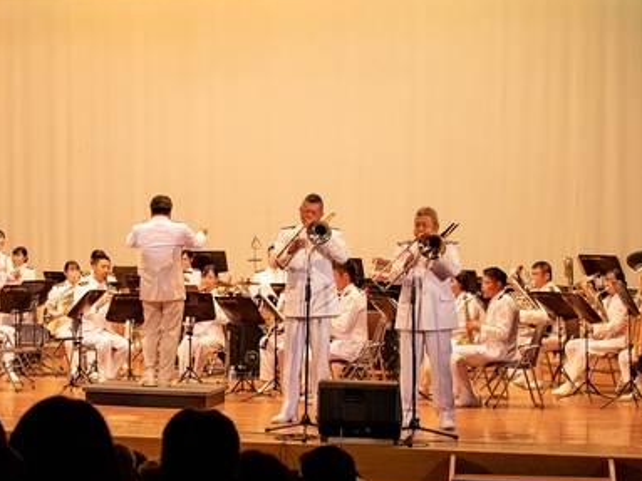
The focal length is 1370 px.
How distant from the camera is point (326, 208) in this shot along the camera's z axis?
53.0ft

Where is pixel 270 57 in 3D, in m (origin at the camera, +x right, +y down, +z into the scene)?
(-0.59, -2.13, 16.01)

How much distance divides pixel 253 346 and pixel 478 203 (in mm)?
4400

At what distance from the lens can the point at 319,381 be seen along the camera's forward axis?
846cm

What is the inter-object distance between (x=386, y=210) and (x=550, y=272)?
2.22 meters

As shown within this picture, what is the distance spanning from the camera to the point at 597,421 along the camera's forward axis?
9.79 meters

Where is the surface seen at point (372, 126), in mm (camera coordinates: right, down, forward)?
(579, -1303, 15888)

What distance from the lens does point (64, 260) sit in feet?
53.4

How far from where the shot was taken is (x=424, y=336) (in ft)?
30.3

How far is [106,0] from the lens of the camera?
16228 mm

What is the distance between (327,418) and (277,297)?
3665mm

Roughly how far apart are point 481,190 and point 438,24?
1.95m

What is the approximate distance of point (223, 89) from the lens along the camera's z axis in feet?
52.7

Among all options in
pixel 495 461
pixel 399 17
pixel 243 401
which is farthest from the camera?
pixel 399 17

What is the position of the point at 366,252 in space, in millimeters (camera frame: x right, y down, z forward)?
(502, 135, 15762)

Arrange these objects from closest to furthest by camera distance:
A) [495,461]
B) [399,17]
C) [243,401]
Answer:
[495,461] < [243,401] < [399,17]

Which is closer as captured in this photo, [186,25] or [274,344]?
[274,344]

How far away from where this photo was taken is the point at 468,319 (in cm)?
1289

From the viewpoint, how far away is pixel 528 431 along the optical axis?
29.6 ft

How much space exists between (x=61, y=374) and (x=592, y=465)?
7419 millimetres

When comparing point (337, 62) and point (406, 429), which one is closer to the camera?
point (406, 429)

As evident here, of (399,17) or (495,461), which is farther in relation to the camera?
(399,17)

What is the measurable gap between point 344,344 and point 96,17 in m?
6.80
